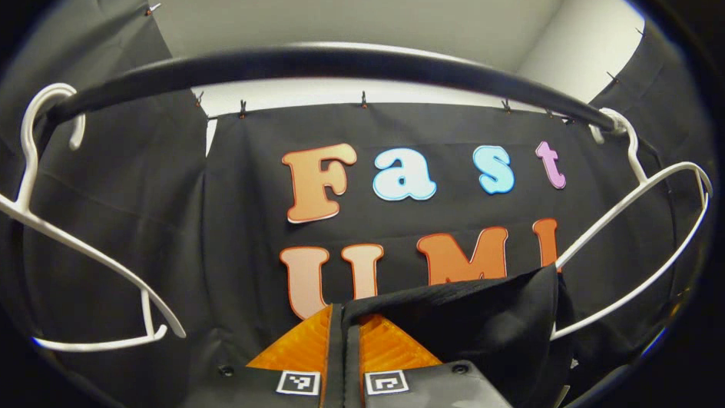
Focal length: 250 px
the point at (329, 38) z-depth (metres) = 1.325
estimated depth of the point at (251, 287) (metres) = 0.623
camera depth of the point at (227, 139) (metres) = 0.768
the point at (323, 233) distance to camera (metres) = 0.663
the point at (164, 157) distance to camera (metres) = 0.523
